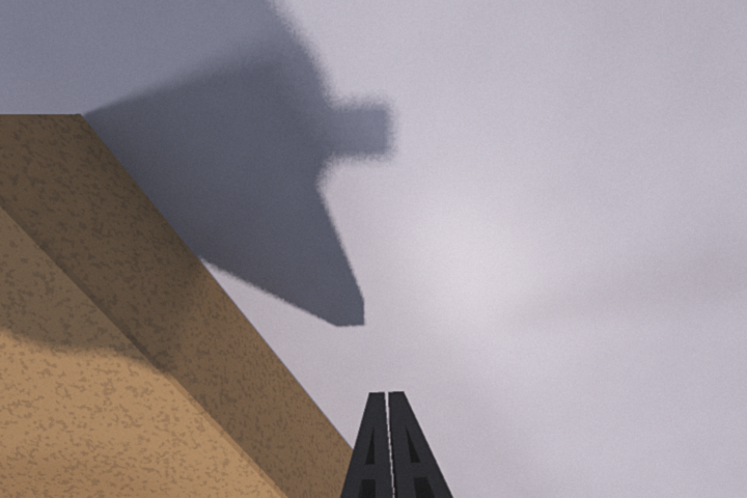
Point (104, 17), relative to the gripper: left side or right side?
Confirmed: left.

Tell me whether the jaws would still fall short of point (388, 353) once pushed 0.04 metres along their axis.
No.

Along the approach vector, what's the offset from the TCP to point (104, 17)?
Approx. 25 millimetres.

